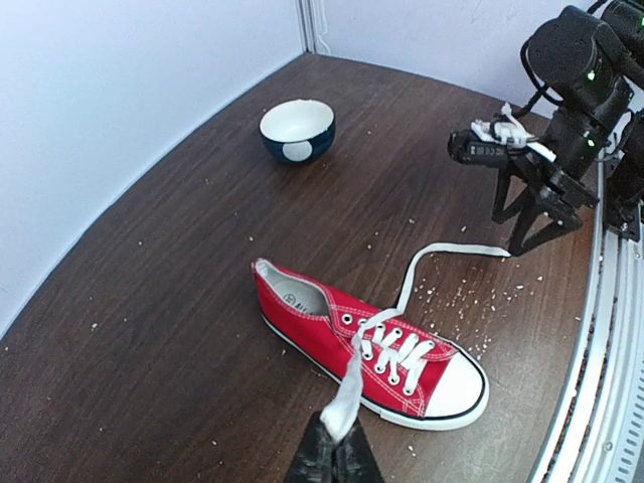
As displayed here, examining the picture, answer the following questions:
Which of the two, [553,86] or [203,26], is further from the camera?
[203,26]

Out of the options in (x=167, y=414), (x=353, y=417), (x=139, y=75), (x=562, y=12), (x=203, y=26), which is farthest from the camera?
(x=203, y=26)

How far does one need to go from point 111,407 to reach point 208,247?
0.24 m

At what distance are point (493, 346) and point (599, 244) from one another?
23.7 cm

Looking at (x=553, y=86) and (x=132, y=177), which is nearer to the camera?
(x=553, y=86)

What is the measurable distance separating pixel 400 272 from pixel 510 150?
0.18m

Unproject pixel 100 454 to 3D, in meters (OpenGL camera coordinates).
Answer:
(-0.265, -0.233, -0.279)

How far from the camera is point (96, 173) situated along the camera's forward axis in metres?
0.47

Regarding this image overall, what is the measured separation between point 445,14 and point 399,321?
0.63 meters

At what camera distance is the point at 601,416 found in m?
0.25

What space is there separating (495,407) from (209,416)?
289mm

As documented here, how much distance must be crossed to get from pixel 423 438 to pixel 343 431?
0.25 metres

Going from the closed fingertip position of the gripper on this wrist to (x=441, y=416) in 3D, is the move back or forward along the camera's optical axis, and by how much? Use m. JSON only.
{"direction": "forward", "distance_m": 0.159}

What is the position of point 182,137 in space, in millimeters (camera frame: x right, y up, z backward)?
(-287, 222, -589)

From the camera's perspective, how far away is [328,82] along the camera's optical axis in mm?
648

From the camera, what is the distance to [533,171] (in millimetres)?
260

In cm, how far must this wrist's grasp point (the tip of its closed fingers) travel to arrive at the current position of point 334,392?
23.6

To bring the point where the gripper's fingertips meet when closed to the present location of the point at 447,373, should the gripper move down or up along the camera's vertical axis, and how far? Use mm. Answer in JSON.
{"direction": "down", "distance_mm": 53}

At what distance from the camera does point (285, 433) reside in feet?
0.96

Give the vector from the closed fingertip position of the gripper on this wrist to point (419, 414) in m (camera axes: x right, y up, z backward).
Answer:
(0.074, -0.085, -0.167)

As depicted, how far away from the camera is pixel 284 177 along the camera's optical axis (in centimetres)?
48.9

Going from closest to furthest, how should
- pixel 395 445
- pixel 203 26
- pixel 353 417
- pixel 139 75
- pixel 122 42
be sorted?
1. pixel 353 417
2. pixel 395 445
3. pixel 122 42
4. pixel 139 75
5. pixel 203 26

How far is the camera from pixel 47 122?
36.1 centimetres

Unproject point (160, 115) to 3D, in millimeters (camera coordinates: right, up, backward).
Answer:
(-314, 252, -537)

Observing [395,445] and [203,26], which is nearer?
[395,445]

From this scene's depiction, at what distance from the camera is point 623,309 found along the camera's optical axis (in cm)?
31.3

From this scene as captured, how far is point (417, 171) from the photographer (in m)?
0.47
